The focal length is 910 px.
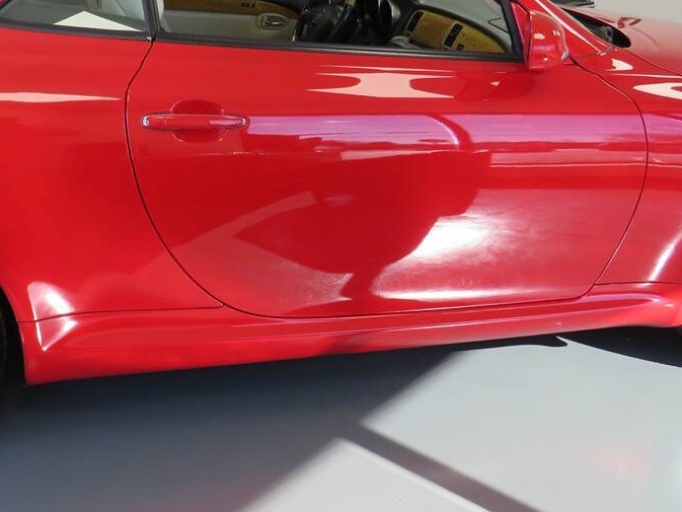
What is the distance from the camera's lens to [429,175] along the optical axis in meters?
2.18

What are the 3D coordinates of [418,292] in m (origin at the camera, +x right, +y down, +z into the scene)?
(0.19, 0.09, 2.34)

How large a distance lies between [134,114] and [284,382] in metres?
0.97

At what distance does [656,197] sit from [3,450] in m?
1.74

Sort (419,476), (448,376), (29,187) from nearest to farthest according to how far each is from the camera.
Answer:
(29,187), (419,476), (448,376)

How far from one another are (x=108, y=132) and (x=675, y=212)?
147cm

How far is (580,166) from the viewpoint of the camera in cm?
231

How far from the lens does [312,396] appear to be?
98.2 inches

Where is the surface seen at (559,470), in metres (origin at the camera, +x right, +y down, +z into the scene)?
(0.53, 0.53, 2.33)

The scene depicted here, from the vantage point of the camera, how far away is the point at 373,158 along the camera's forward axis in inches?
82.9

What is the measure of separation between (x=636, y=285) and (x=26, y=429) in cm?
165

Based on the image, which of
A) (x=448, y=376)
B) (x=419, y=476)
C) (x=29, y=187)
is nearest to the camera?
(x=29, y=187)

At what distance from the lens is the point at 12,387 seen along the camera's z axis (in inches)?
93.4

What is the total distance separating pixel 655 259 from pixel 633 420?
0.44m

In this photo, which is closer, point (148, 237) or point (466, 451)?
point (148, 237)

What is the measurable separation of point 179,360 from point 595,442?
1102 mm

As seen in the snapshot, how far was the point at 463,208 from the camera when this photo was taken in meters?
2.25

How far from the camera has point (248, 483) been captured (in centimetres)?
213

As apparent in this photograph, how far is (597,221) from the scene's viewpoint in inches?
94.5

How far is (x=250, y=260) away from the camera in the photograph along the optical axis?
2.11 metres

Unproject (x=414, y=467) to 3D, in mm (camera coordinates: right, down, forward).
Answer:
(176, 516, 2265)

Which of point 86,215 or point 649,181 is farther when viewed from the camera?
point 649,181
